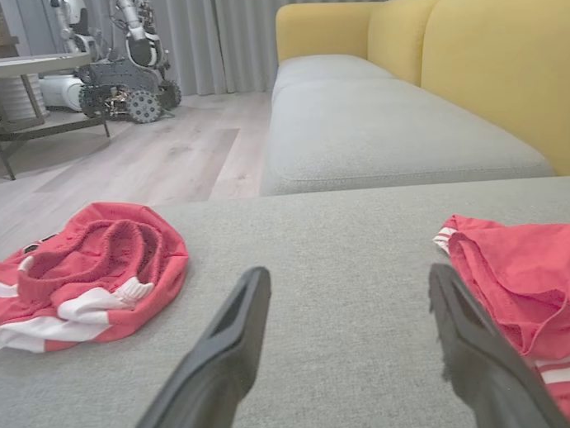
Range to the point at <498, 86>?
(A) 0.20 m (B) 2.17 m (C) 0.45 m (D) 0.99 m
D
Compute the depth of the point at <120, 241> in camera coordinates.
(A) 0.37 m (B) 0.24 m (C) 0.58 m (D) 0.92 m
A
between the point at <247, 352> and the point at <195, 156> which is further from camera
(A) the point at <195, 156> (B) the point at <247, 352>
A
depth from camera for the point at <357, 243>
(A) 0.75 m (B) 0.39 m (C) 0.11 m (D) 0.21 m
B
Would you say the point at <70, 40> is behind the point at <478, 373>, depth-wise, from the camera's view?
(A) No (B) Yes
B
how far the point at <478, 373> from the point at <120, 241>
(A) 0.22 m (B) 0.35 m
B
What distance separates the point at <357, 243> from the point at <195, 156>?
(A) 1.76 m (B) 2.63 m (C) 1.18 m (D) 3.92 m
A
